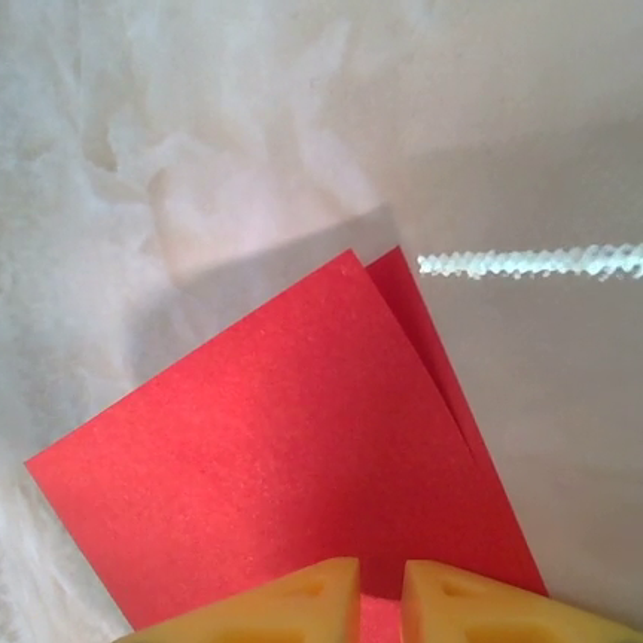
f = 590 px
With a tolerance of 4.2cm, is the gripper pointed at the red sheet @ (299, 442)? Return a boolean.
true
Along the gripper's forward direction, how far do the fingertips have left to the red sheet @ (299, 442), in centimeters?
0.9cm
